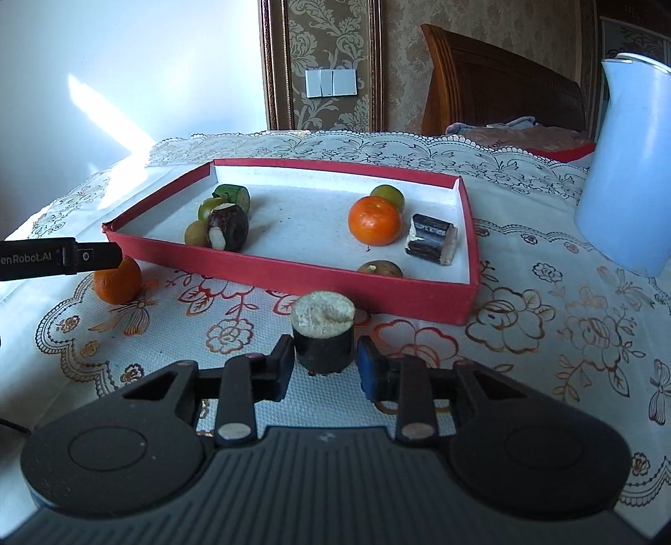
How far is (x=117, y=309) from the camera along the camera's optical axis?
0.679 ft

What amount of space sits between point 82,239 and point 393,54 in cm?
110.1

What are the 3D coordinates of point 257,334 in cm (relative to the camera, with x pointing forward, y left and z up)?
(18.6, 4.3, -4.2)

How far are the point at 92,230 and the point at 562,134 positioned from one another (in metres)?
1.828

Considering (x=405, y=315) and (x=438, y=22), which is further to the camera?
(x=438, y=22)

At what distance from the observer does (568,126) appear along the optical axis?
148.0 cm

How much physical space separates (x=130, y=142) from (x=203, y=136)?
0.313 meters

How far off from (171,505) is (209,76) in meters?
0.967

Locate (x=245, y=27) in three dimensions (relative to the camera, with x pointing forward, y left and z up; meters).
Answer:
(0.674, 0.230, 0.679)

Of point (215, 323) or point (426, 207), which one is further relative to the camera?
point (426, 207)

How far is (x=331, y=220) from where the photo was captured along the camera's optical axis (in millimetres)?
295

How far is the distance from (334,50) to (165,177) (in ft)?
2.254

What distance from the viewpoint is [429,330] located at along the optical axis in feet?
0.601

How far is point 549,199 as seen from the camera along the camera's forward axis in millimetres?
342

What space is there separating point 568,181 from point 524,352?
1.450ft

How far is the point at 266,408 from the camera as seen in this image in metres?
0.145

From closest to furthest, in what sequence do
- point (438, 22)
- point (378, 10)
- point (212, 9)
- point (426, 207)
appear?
point (426, 207) < point (212, 9) < point (378, 10) < point (438, 22)

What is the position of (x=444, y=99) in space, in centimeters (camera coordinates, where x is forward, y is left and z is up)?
(97.9, -43.4, 61.3)

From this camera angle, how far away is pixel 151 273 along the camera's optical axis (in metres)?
0.241

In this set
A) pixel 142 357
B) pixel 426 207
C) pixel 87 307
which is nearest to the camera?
pixel 142 357

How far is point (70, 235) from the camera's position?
0.312 meters

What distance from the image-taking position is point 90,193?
0.441 meters
